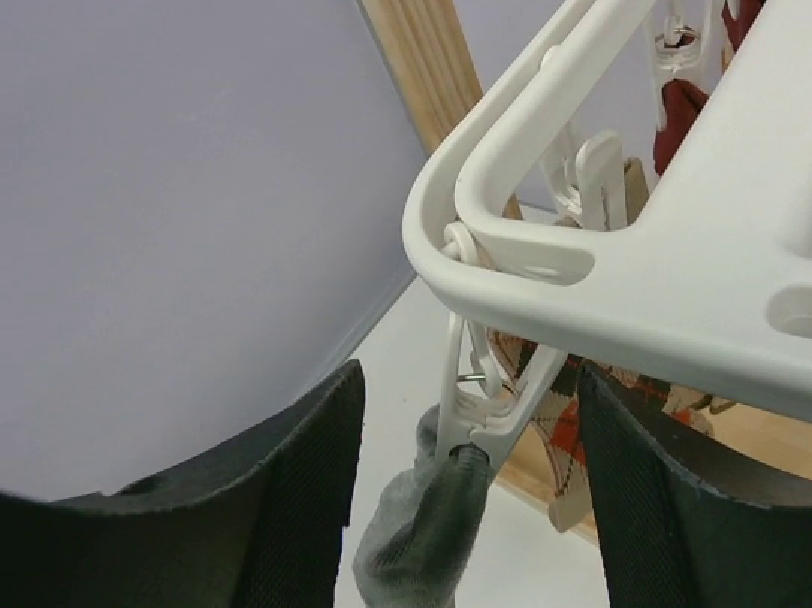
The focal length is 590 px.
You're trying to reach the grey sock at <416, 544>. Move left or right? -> Hmm, left.
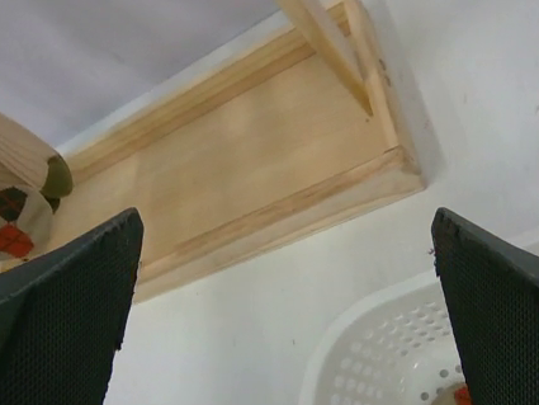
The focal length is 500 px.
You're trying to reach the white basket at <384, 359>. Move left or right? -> Hmm, right.
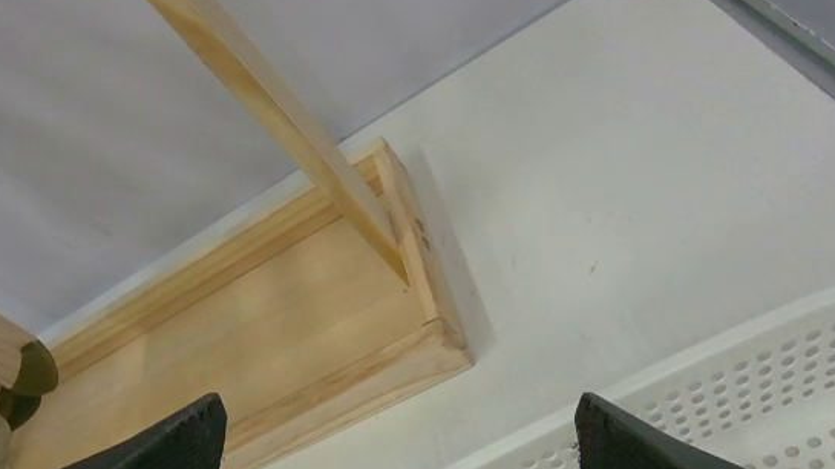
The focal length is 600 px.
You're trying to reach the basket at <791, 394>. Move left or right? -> Hmm, right.
